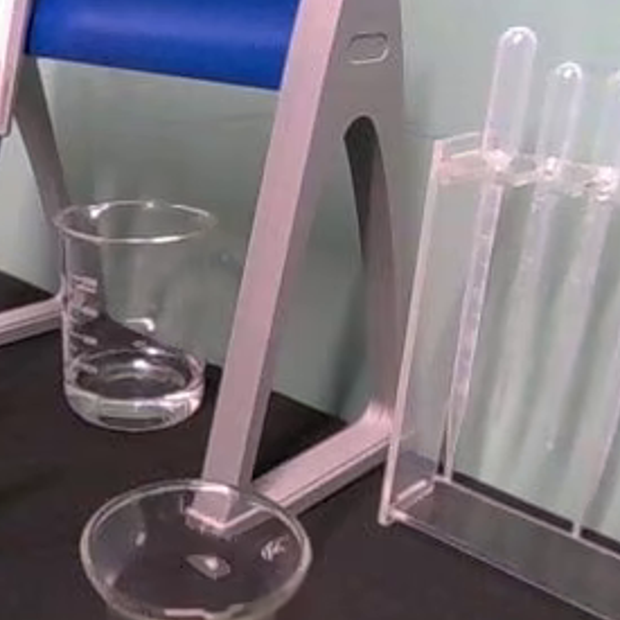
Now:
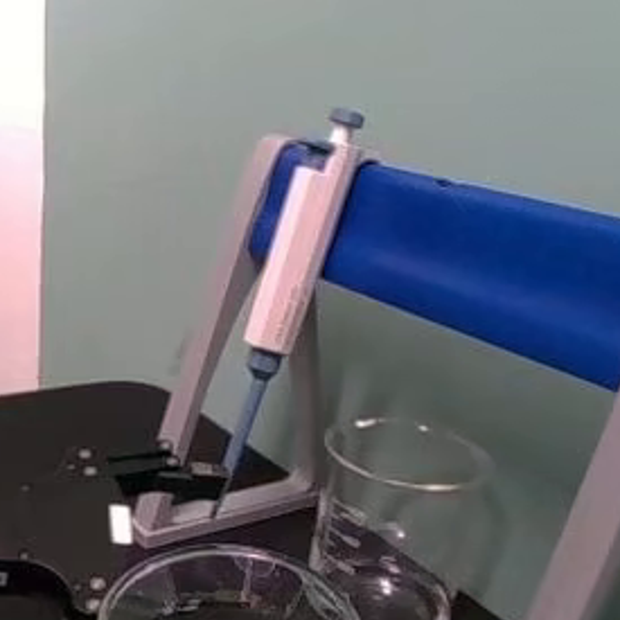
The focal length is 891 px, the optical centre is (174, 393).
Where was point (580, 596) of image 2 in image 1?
[271, 290]
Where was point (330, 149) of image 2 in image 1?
out of view
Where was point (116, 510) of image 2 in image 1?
out of view
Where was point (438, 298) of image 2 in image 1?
[128, 44]
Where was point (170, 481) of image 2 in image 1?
out of view
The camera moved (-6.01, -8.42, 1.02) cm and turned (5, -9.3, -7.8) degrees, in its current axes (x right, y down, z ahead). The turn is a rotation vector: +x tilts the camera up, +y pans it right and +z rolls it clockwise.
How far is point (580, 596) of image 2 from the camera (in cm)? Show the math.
Same point in image 1: (271, 290)
Lens distortion: small
With the camera's turn undone = (271, 290) rotated by (-5, 9.3, 7.8) degrees = (428, 391)
Disparity in y = 391 − 596 = -205 px
Pixels from centre = 391 − 393 = -2 px
Depth = (focal length × move down − pixels from centre × move ahead) / disparity = (891 × (-8.42) − (-2) × 1.02) / (-205) = (-7502.22 − (-2.04)) / (-205) = -7500.18 / (-205) = 36.6 cm
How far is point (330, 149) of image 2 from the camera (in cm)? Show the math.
Same point in image 1: out of view, so can't triangulate
Depth by eye ≈ 47.1 cm
